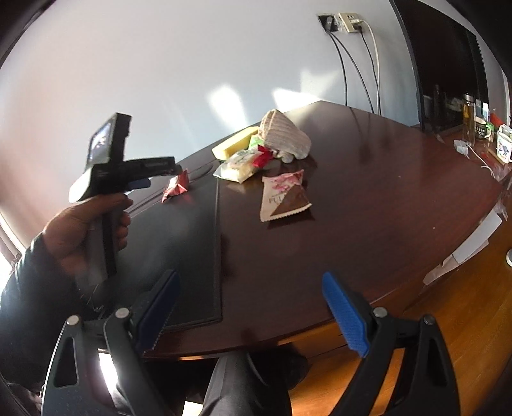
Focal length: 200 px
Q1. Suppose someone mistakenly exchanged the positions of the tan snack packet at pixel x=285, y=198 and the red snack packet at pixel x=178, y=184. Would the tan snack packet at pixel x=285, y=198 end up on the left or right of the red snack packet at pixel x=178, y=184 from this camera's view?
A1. Left

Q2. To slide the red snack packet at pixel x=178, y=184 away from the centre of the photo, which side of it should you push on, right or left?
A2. Right

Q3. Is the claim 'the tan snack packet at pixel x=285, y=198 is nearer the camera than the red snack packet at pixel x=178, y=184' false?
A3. No

